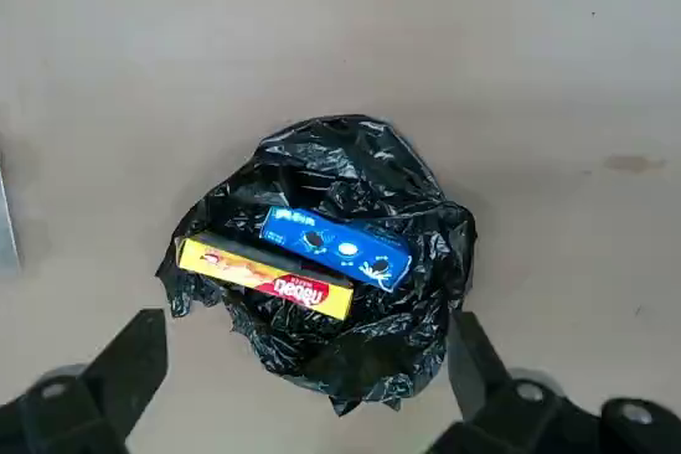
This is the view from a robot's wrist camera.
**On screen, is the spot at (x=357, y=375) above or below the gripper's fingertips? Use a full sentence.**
The spot at (x=357, y=375) appears below the gripper's fingertips in the image.

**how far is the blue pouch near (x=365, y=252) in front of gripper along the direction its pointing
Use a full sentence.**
Ignoring sideways offset, the blue pouch near (x=365, y=252) is ahead of the fingertips along the approach axis by 0.404 meters.

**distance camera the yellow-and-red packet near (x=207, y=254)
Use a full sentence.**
Along the camera's viewing axis, the yellow-and-red packet near (x=207, y=254) is 0.541 meters out.

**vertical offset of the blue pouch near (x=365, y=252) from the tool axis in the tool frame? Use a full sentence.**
For the arm to point straight at the blue pouch near (x=365, y=252), its up/down shift in the gripper frame is 0.107 meters down.

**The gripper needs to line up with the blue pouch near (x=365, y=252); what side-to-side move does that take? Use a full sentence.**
In the left-right direction, the blue pouch near (x=365, y=252) is displaced from the claw by 0.036 meters right.

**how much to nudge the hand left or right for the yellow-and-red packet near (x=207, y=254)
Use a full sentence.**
The left-right offset of the yellow-and-red packet near (x=207, y=254) with respect to the end effector is 0.142 meters left.

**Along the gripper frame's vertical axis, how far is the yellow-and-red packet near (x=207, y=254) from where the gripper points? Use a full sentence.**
The TCP, moving up or down in the tool frame to center on the yellow-and-red packet near (x=207, y=254), needs to go 0.101 meters down.

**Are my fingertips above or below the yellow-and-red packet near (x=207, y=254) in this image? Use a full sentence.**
In the image, the fingertips are below the yellow-and-red packet near (x=207, y=254).

